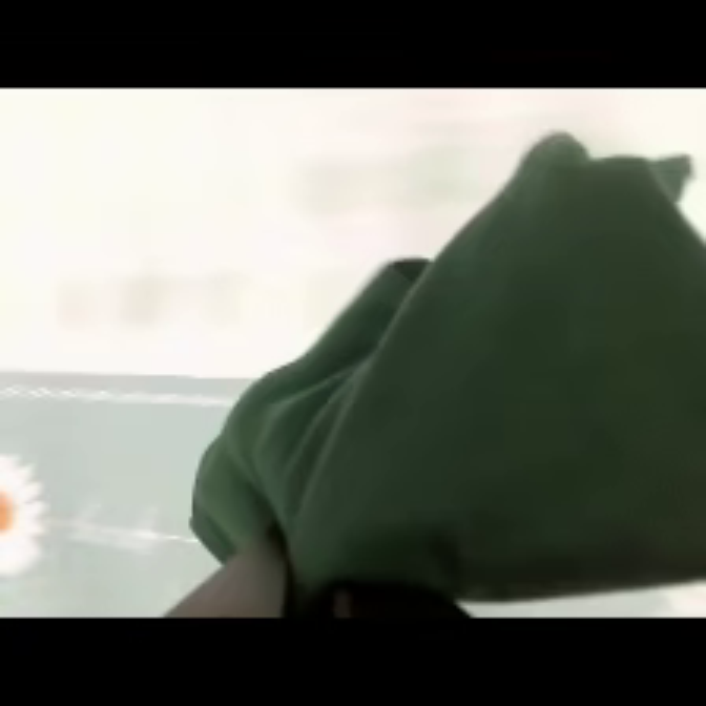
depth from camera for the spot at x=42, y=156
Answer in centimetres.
62.0 centimetres from the camera.
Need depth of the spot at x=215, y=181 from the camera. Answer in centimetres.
The spot at x=215, y=181 sits about 54.7 centimetres away.
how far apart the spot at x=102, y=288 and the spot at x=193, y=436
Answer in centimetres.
~14.9 centimetres
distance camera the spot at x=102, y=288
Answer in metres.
About 0.609 metres from the camera.
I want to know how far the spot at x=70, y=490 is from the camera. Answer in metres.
Around 0.660 metres.
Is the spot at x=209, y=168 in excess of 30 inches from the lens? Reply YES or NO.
NO
